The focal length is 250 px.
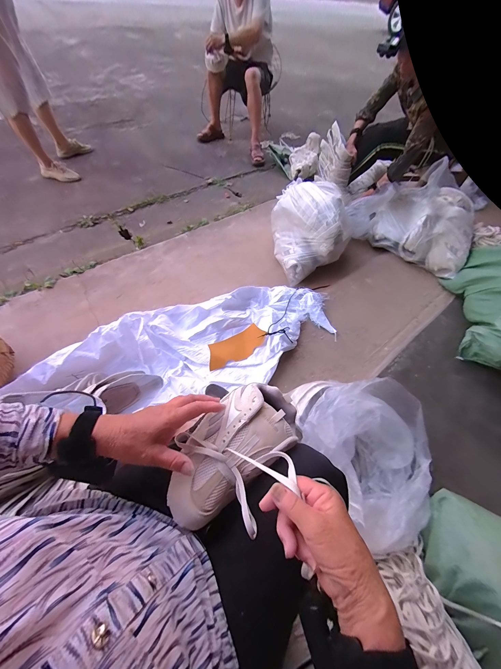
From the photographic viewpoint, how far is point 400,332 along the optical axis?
3.427 feet

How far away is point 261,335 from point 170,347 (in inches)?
13.31

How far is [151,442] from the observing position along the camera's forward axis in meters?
0.304

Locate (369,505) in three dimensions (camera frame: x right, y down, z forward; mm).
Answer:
(297, 429, 621)

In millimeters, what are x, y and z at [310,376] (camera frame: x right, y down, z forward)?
(218, 150, 897)

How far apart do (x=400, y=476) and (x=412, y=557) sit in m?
0.177

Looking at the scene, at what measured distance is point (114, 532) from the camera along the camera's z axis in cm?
25.9

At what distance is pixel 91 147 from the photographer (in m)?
1.837

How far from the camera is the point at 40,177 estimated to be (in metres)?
1.575

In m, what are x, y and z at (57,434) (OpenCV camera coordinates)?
(-0.211, 0.109, 0.271)

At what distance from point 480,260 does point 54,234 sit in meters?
2.064

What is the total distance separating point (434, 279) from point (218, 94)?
2.299 m

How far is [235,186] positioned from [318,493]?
211.1 centimetres

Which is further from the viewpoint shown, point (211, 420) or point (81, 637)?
point (211, 420)

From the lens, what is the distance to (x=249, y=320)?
0.999m

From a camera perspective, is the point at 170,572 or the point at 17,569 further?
the point at 170,572

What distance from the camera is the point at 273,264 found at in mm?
1251

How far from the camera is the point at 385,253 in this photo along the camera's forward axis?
4.471ft

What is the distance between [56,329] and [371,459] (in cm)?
120.5

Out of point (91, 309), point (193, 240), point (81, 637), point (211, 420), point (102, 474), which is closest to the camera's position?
point (81, 637)

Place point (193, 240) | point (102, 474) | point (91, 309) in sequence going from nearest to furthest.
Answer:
1. point (102, 474)
2. point (91, 309)
3. point (193, 240)

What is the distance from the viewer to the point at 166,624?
219 millimetres
